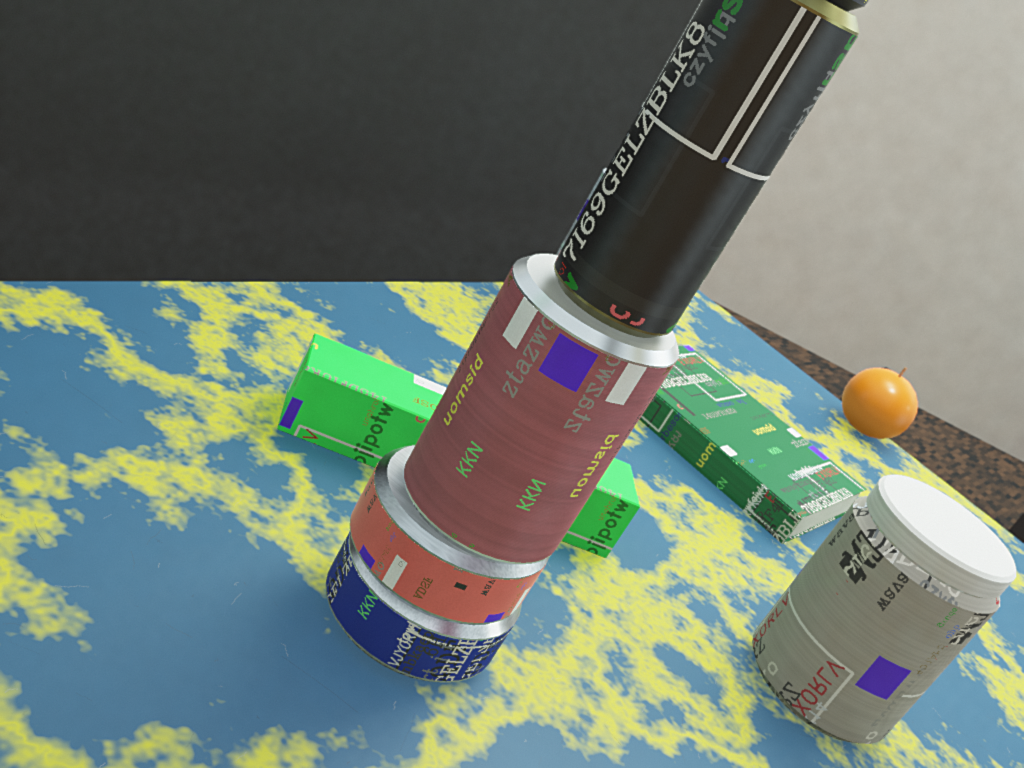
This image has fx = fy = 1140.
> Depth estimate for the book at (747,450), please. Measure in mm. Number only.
818
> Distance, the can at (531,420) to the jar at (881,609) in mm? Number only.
248
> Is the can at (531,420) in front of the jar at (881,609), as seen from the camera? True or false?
true
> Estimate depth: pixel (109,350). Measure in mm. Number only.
588
